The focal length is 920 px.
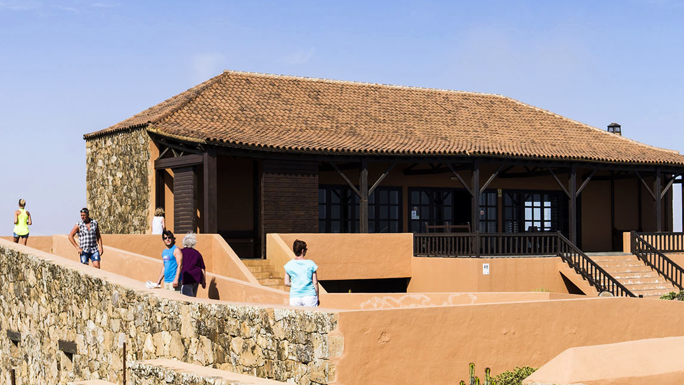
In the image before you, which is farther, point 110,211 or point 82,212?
point 110,211

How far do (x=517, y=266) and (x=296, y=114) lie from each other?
737 centimetres

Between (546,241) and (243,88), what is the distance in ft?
31.0

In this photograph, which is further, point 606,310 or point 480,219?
point 480,219

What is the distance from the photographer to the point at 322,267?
66.7 feet

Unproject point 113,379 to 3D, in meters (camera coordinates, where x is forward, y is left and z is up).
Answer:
(13.22, 3.18, -2.62)

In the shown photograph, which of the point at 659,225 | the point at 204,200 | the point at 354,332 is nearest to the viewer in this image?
the point at 354,332

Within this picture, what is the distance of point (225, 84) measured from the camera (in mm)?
26280

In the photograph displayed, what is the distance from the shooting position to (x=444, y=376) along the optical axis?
10505 millimetres

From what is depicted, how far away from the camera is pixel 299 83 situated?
27.6 metres

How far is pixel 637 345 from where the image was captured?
20.8 feet

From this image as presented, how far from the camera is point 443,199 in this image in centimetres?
2658

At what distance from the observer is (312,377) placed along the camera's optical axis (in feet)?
31.8

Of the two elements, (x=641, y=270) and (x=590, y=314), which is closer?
(x=590, y=314)

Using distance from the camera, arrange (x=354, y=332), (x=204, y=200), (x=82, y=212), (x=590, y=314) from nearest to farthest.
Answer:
(x=354, y=332) → (x=590, y=314) → (x=82, y=212) → (x=204, y=200)

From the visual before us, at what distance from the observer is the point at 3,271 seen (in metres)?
18.3

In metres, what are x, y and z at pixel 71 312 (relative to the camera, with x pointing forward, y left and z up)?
(14.96, 4.23, -1.89)

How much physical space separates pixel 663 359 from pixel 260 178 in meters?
15.8

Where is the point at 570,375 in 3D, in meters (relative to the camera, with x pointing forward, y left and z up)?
(5.81, -1.47, -1.18)

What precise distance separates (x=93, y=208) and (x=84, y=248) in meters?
11.2

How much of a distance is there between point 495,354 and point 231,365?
313 cm

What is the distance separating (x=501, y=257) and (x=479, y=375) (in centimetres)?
1085

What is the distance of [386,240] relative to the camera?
70.0 feet
